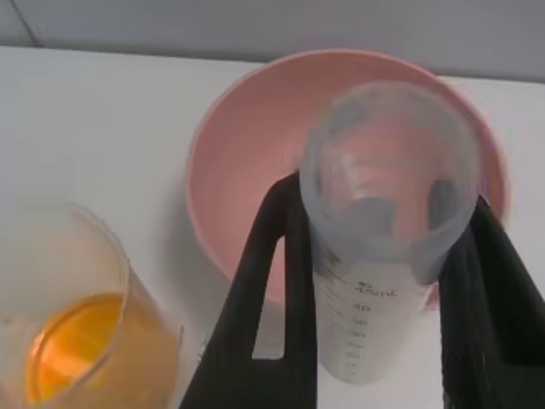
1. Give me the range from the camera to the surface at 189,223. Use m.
0.317 metres
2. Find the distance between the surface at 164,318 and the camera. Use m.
0.288 metres
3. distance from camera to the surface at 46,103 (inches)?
14.3 inches
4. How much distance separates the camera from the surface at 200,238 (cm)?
22.9 centimetres
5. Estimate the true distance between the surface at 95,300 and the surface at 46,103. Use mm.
147 millimetres
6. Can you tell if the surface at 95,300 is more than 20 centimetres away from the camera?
Yes
